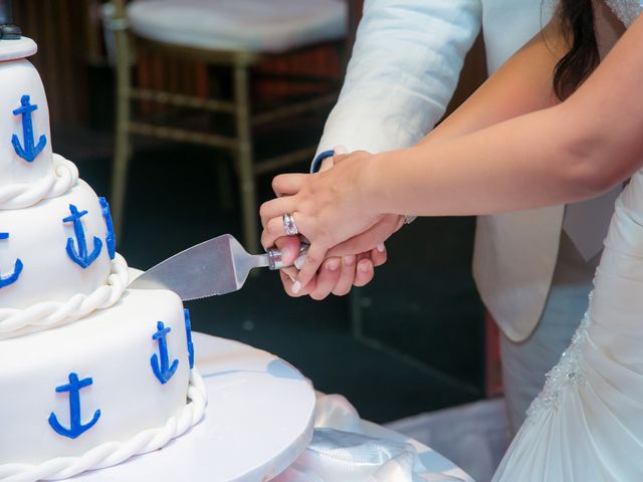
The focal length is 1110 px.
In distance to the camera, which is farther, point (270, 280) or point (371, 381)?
point (270, 280)

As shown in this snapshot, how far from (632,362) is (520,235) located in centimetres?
49

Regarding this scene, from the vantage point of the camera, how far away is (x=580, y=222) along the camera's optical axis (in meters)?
1.42

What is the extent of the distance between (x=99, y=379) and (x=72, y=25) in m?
4.12

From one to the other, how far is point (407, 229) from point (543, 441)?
167 cm

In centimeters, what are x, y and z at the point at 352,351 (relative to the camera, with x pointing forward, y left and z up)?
(297, -8, -30)

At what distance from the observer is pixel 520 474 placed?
1099 millimetres

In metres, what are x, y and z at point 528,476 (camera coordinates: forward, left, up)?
(1.09, -0.20, -0.23)

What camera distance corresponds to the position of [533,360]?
61.9 inches

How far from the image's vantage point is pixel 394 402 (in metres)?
2.71

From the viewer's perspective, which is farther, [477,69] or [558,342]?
[477,69]

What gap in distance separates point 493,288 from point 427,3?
0.42m

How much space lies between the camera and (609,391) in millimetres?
1040

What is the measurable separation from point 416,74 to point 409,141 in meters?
0.09

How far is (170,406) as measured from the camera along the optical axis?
44.3 inches

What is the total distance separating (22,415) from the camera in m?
1.02

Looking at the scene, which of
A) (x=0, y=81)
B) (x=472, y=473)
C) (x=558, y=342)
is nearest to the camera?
(x=0, y=81)

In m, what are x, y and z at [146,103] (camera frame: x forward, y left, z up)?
(4.99, 0.79, 0.62)

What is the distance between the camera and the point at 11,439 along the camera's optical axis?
102 centimetres

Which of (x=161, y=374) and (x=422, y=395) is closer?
(x=161, y=374)

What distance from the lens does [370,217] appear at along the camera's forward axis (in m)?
1.15

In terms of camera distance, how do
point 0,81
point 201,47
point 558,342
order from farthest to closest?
point 201,47, point 558,342, point 0,81

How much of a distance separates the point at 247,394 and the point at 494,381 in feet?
5.11
